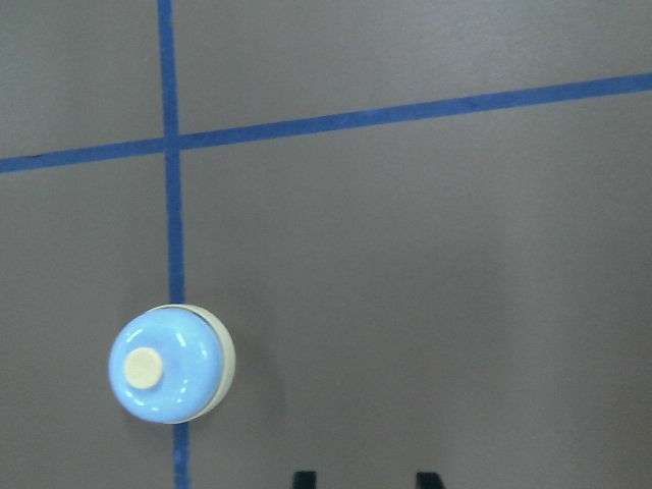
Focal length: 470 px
Determine whether point (184,171) is positioned at a distance of less than 0.18 meters from the camera. Write 1 for yes and 0 for no.
Answer:
0
Point (599,264) to point (261,352), how far?
Answer:
about 0.189 meters
What's the depth to point (445,54)?
Answer:
about 0.276 meters
How far is point (445,54) to point (508,271)?
Answer:
about 0.131 meters
Give me the direct distance from point (240,311) to point (227,453).
Answer:
about 0.078 meters
Let me know the depth of point (227,453).
Answer:
about 0.258 meters
How far away does point (599,264) sit from the point where this was shot?
Answer:
about 0.249 meters
Could you estimate how far point (261,352) is from the camera?
Answer:
about 0.263 meters
